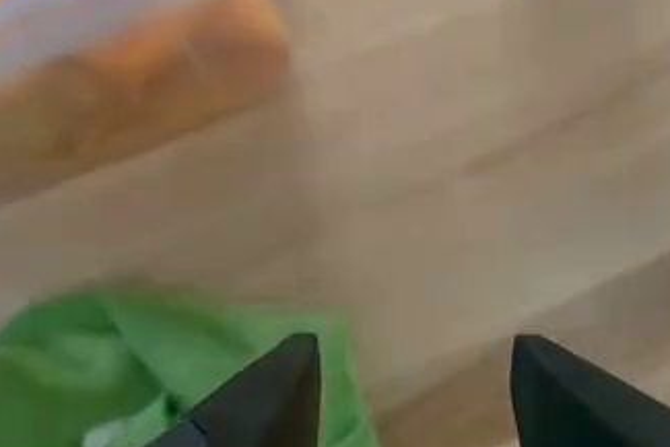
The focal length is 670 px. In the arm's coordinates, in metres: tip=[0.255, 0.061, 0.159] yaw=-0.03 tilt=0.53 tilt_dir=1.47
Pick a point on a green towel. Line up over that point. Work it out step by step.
Green towel: at (108, 359)
Where the gripper would land: (373, 371)
Error right in the picture ~ -0.101 m
Error up in the picture ~ 0.004 m
Picture right, in the arm's axes = (cos(yaw), sin(yaw)) = (cos(-0.03), sin(-0.03)) = (1.000, -0.030)
Picture up, in the arm's axes = (-sin(yaw), cos(yaw)) = (0.030, 1.000)
Move = error right * picture right + error up * picture up = -0.101 * (1.000, -0.030) + 0.004 * (0.030, 1.000) = (-0.101, 0.007) m
New position = tip + move = (0.255, 0.061) + (-0.101, 0.007) = (0.154, 0.068) m
Distance to move = sqrt((-0.101)**2 + 0.007**2) = 0.101 m
Lined up before the move (within 0.02 m)? 0.101 >= 0.02, so no
